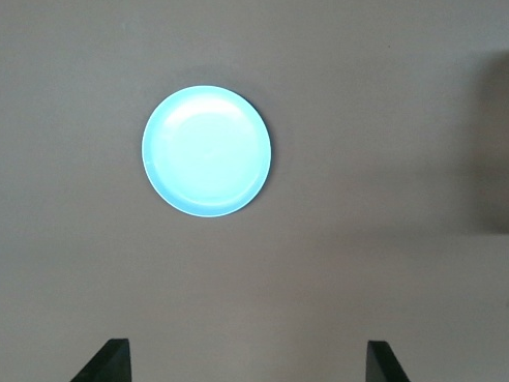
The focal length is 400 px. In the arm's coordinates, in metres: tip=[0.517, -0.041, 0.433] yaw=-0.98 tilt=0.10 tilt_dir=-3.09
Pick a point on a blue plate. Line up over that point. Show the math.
Blue plate: at (206, 140)
Where the gripper would land: (281, 202)
Error right in the picture ≈ -0.107 m
Error up in the picture ≈ 0.092 m
Picture right, in the arm's axes = (cos(yaw), sin(yaw)) = (cos(-0.98), sin(-0.98)) = (0.557, -0.830)
Picture up, in the arm's axes = (-sin(yaw), cos(yaw)) = (0.830, 0.557)
Move = error right * picture right + error up * picture up = -0.107 * (0.557, -0.830) + 0.092 * (0.830, 0.557) = (0.017, 0.140) m
New position = tip + move = (0.517, -0.041) + (0.017, 0.140) = (0.534, 0.099) m
Distance to move = sqrt(0.017^2 + 0.140^2) = 0.141 m
Lined up already (within 0.02 m)? 0.141 >= 0.02, so no
